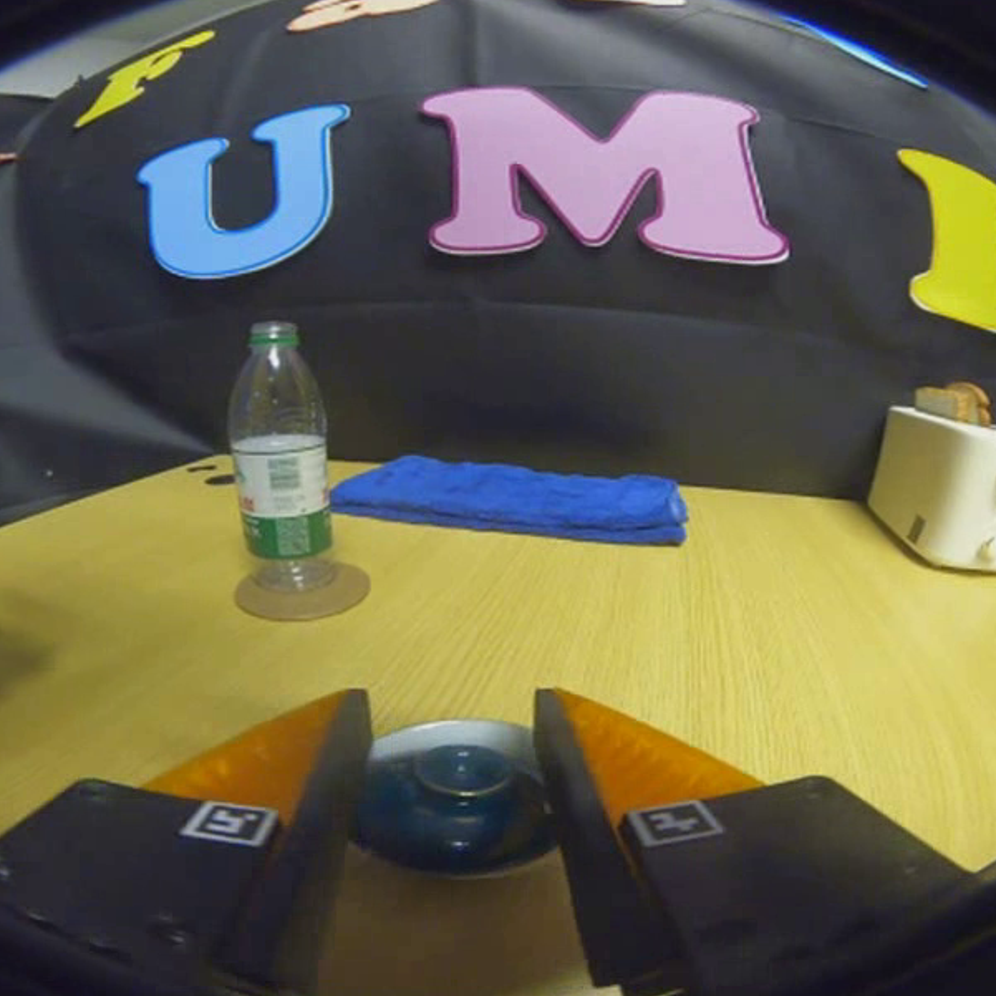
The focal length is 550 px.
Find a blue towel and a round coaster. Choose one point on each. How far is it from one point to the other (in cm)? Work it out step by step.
Blue towel: pixel (623, 509), depth ≈ 49.2 cm
Round coaster: pixel (277, 605), depth ≈ 37.2 cm
Offset in the image plane ≈ 30.1 cm
Depth offset = 49.2 - 37.2 = 12.0 cm
Straight-line distance = √(offset in the image plane² + depth offset²) = √(30.1² + 12.0²) = 32.4 cm
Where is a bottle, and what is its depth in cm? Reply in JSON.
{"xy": [277, 410], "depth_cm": 34.7}
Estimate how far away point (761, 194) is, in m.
0.377
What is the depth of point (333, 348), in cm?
65.4
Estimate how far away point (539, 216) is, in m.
0.478
